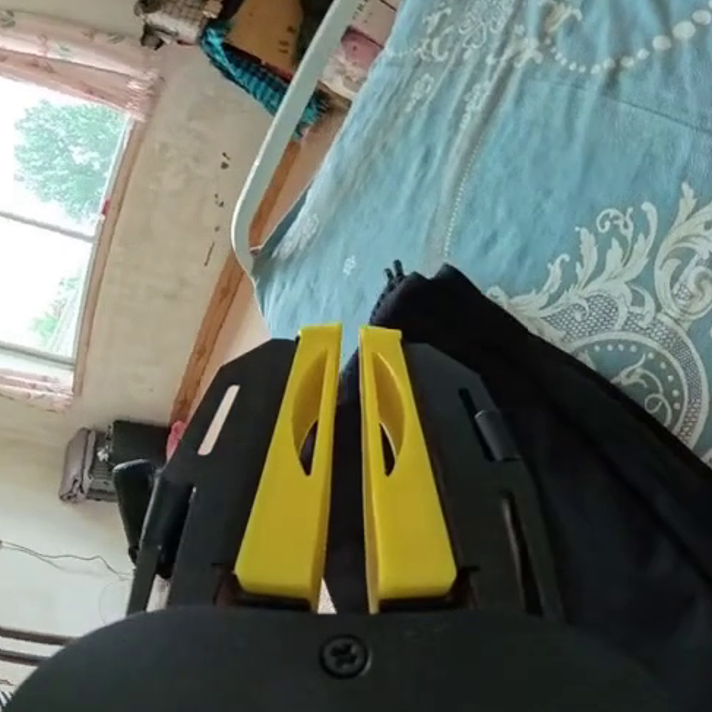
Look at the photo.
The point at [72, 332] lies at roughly 3.28 meters from the camera.
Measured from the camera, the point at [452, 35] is 0.42 meters away.
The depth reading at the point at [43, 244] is 2.72 meters.
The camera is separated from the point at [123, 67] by 1.96 meters.
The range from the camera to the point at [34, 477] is 3.17 meters.
